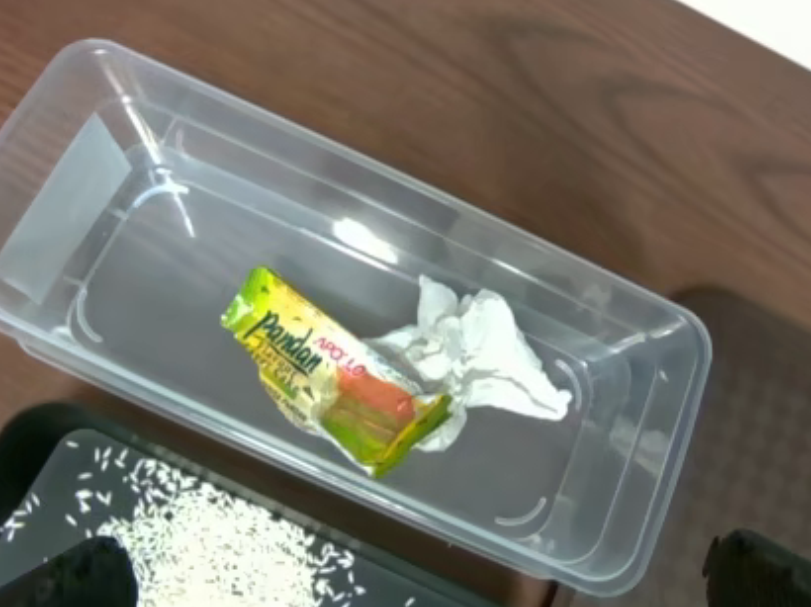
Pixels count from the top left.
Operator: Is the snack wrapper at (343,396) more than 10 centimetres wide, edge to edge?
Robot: no
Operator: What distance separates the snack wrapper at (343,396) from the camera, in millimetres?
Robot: about 336 millimetres
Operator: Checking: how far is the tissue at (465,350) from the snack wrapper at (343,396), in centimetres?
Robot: about 6.8 centimetres
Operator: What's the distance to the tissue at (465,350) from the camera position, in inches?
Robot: about 13.3 inches
